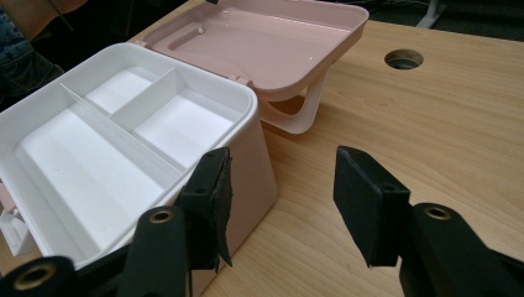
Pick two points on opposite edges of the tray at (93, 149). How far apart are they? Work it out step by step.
Actual span ~ 16.2 cm
Edge pixels: (17, 206), (224, 79)
Span in pixels = sqrt((224 - 17)**2 + (206 - 79)**2) = 243 px
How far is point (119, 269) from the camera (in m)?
0.07
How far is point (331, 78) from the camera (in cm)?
38.8
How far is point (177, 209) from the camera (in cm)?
7.0
